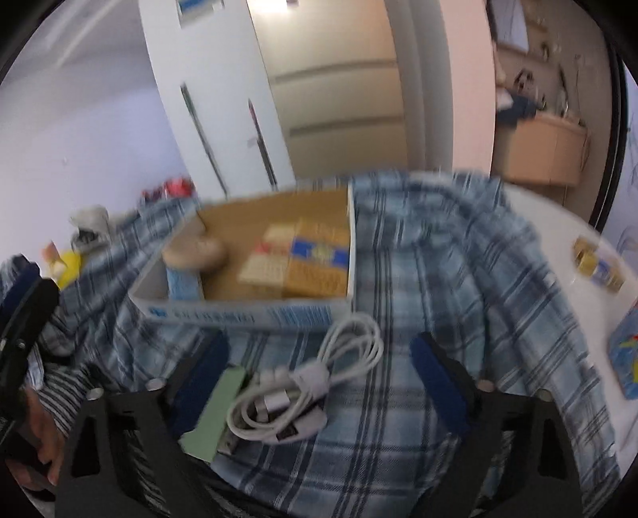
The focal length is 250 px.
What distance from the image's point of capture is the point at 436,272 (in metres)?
0.215

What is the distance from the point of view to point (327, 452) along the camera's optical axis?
0.407ft

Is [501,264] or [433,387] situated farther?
[501,264]

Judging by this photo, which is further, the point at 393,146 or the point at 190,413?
the point at 393,146

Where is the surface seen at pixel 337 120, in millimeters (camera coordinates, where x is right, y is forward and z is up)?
(78, 869, 590)

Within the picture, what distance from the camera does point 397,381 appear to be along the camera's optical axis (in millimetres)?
153

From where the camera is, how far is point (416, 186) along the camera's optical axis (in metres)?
0.292

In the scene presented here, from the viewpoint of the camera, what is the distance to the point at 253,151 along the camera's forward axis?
4.839 ft

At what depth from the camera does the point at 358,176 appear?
1.340 ft

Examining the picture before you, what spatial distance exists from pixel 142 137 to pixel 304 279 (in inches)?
132.55

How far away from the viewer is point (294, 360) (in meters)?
0.183

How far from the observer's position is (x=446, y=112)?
885mm

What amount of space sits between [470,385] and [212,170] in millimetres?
1885

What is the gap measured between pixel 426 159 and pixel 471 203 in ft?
4.674

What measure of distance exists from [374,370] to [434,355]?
88 mm

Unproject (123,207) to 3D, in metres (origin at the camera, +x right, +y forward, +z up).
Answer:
(-2.243, 2.116, 0.675)

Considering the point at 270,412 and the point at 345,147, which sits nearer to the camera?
the point at 270,412

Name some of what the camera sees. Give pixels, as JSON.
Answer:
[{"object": "coiled white cable", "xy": [315, 387]}]
